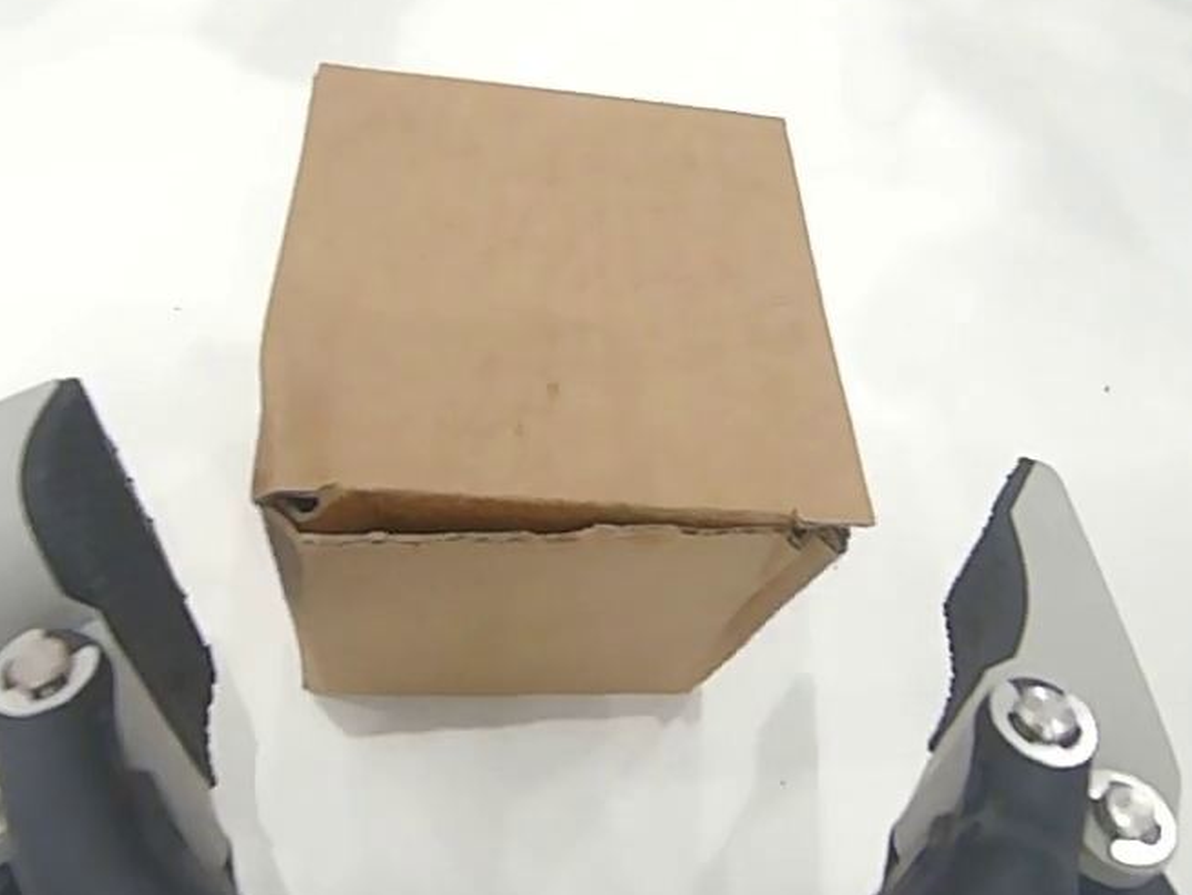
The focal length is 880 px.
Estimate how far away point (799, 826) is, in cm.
17.3
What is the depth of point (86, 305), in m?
0.21
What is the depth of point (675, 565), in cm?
11.2
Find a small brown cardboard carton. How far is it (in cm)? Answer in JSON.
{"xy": [554, 427], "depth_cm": 10.3}
